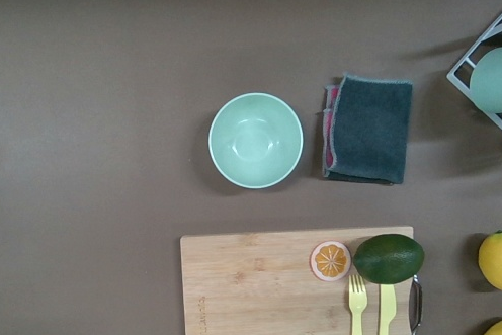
Question: Quick one: in the image, is the blue bowl at [256, 131] down or up from the cutting board at [258, 309]?
Answer: Up.

Question: Does the blue bowl at [256, 131] measure under 30 centimetres across? Yes or no?
Answer: Yes.

